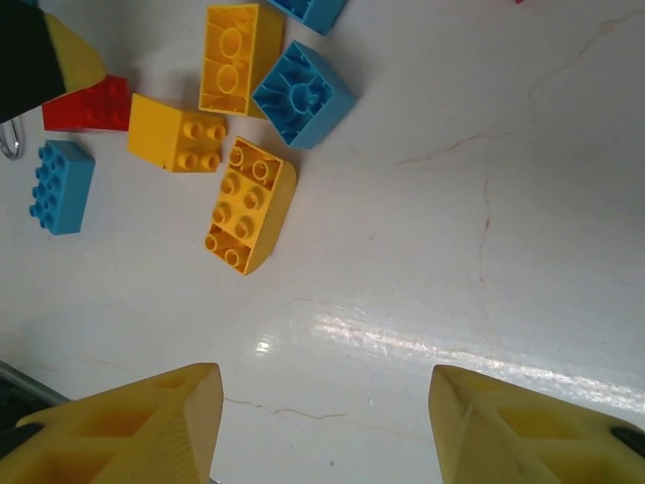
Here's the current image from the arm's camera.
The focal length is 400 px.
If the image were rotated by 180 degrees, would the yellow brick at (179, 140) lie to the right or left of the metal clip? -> Left.
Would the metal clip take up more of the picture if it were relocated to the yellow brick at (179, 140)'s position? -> Yes.
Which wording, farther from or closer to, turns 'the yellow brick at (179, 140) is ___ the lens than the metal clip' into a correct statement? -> Closer to.
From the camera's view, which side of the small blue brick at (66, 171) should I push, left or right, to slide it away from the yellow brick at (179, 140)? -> Right.
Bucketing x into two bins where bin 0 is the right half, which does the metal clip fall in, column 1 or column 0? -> Column 1.
